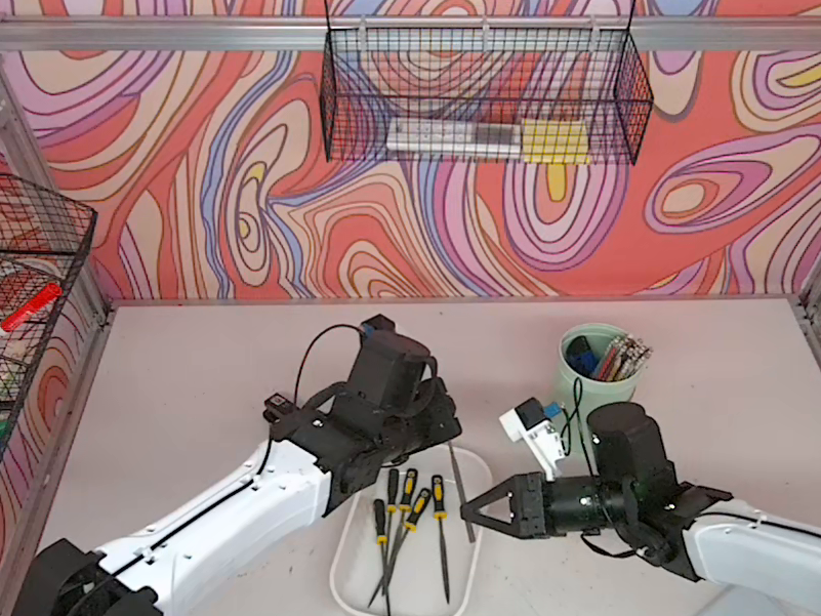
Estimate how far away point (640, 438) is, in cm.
69.6
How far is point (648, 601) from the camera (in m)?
0.91
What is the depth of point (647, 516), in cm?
69.1
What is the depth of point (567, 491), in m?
0.76
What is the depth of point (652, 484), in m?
0.71
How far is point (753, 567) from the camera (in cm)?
59.0
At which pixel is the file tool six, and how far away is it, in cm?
(411, 525), 96.7 cm
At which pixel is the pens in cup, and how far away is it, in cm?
(620, 359), 92.0 cm
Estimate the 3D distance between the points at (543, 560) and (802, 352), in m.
0.57
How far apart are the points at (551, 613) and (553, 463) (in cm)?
22.1
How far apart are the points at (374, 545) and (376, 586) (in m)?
0.06
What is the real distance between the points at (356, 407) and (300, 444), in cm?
7.4
